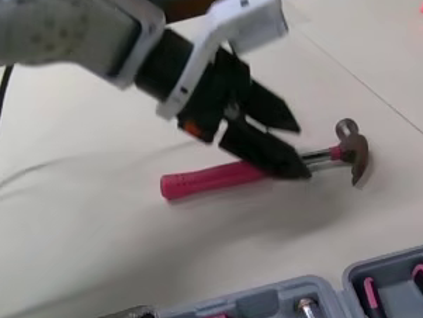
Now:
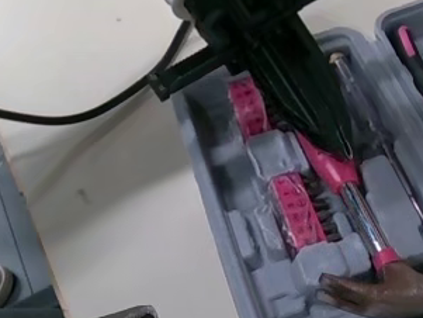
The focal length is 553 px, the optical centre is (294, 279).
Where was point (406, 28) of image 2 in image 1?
[371, 280]
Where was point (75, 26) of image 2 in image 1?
[74, 244]
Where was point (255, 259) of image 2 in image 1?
out of view
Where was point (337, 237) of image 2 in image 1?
out of view
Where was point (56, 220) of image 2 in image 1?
out of view
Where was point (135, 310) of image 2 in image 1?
on the gripper
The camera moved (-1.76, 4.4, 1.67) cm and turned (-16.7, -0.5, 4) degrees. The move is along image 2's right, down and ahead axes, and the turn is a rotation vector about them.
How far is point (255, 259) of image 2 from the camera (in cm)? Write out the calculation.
In image 1: out of view, so can't triangulate
Estimated depth ≈ 27.7 cm
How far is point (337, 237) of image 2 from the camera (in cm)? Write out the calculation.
In image 1: out of view, so can't triangulate
Estimated depth ≈ 27.8 cm
